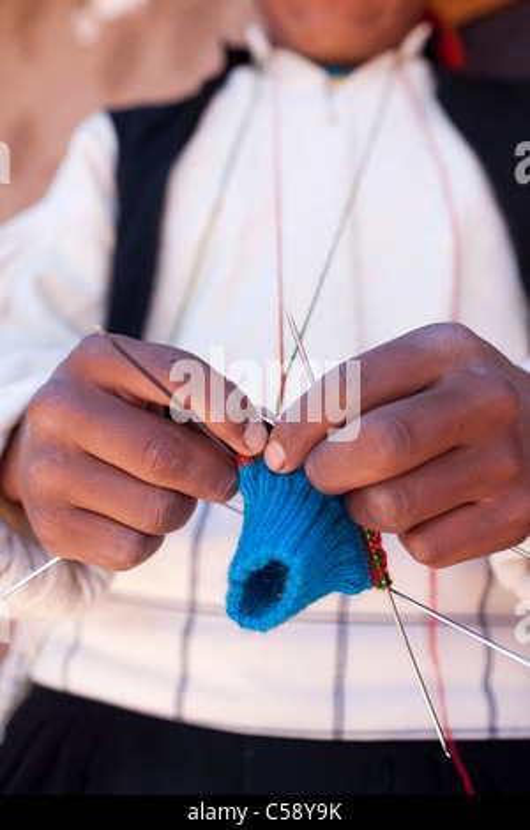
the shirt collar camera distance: 822 mm
